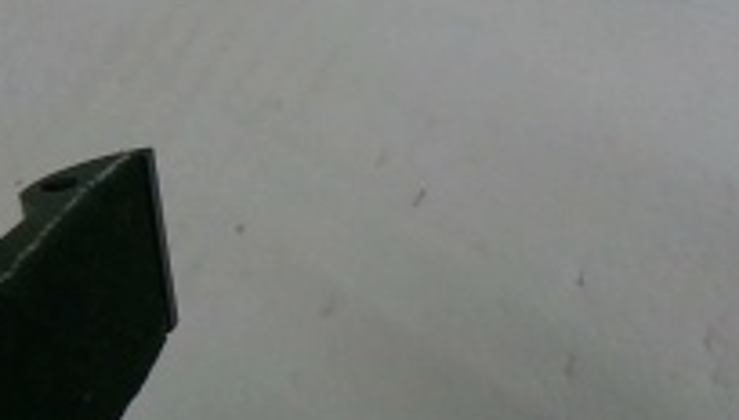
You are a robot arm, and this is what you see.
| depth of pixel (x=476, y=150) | 7.4 inches |
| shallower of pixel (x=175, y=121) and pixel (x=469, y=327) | pixel (x=469, y=327) |
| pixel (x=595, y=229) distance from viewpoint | 6.7 inches |
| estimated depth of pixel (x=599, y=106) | 7.2 inches |
